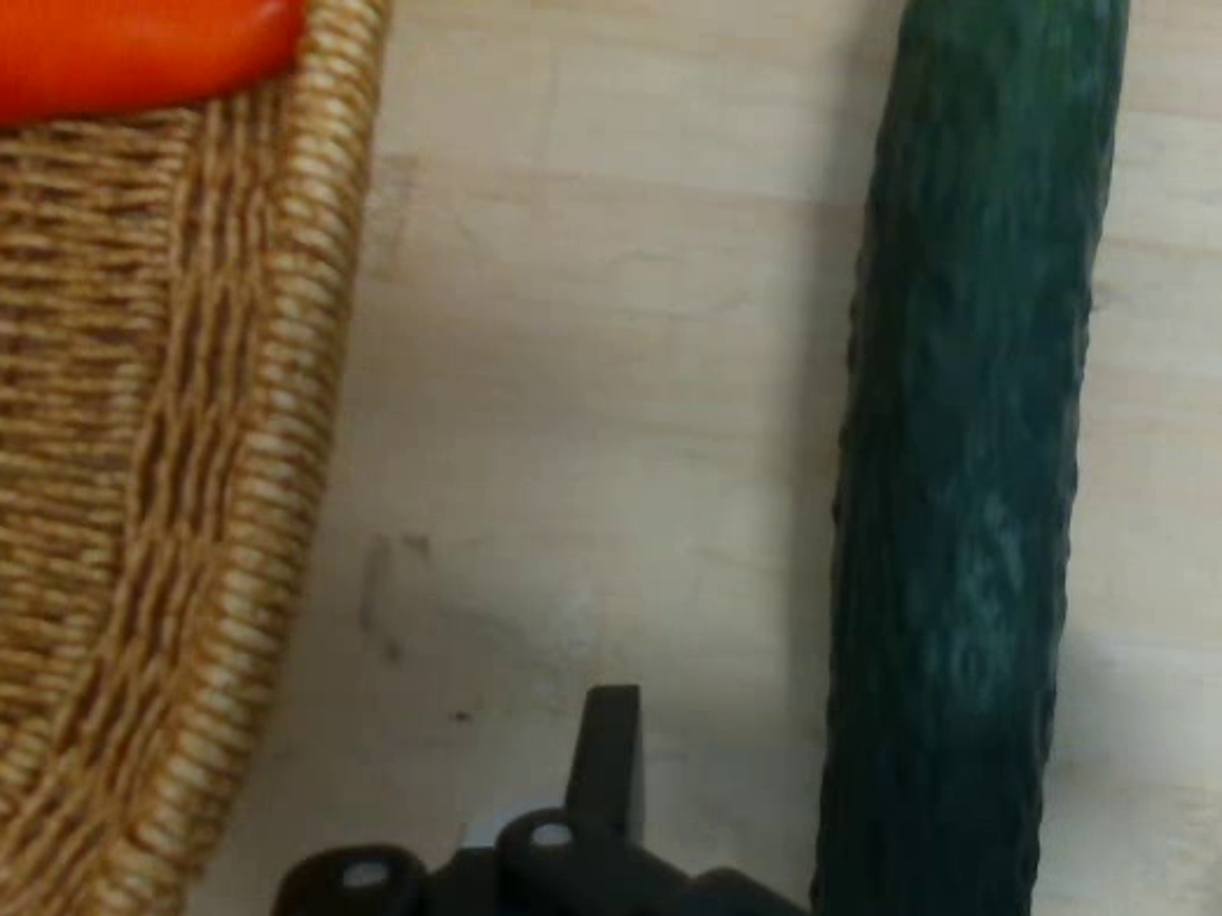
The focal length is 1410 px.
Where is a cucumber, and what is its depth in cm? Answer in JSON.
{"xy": [994, 141], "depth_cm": 22.0}
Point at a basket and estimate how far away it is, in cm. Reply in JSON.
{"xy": [164, 255], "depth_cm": 23.7}
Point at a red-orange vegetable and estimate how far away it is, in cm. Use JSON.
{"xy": [45, 57], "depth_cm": 22.3}
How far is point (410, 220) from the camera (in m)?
0.25
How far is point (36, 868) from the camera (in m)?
0.23
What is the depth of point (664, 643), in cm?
24.1
